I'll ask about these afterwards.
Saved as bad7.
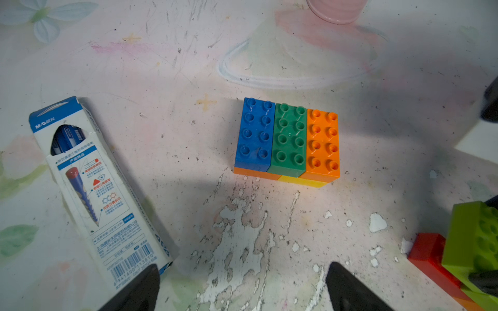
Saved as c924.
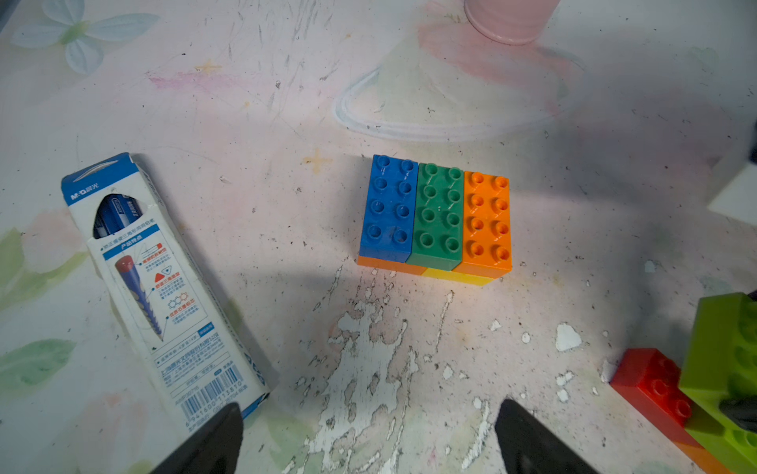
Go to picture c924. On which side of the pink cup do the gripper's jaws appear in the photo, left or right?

Left.

